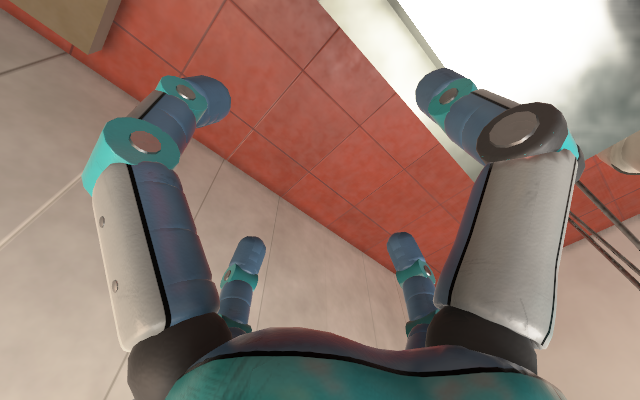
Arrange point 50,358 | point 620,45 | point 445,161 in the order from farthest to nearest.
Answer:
point 445,161, point 50,358, point 620,45

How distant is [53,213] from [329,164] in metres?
0.89

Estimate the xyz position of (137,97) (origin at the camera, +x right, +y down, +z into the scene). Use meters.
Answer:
(-0.674, -0.378, 1.021)

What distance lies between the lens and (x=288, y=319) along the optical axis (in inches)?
36.86

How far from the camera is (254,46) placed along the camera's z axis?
3.008 feet

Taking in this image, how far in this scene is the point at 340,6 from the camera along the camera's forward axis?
0.17m

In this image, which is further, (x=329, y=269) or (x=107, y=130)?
(x=329, y=269)

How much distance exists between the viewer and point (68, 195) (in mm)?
679

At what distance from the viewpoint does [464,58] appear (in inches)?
6.19

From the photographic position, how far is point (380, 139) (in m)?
1.14

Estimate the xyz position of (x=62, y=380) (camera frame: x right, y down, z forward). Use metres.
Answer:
(-0.464, 0.325, 0.498)

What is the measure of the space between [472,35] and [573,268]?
1.91 metres

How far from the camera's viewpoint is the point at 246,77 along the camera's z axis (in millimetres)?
979

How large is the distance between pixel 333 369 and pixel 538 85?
20.8 centimetres

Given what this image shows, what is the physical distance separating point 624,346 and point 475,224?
6.107ft

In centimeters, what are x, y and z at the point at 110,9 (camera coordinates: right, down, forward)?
(-60.6, -55.1, 80.0)

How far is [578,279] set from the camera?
57.06 inches

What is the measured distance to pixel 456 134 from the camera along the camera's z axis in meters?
0.07

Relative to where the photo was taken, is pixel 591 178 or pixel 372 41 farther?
pixel 591 178

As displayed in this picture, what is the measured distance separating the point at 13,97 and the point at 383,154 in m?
1.17

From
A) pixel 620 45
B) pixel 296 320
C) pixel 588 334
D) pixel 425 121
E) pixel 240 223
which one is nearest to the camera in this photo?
pixel 620 45

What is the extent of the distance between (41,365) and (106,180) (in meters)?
0.70

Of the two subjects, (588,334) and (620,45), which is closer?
(620,45)
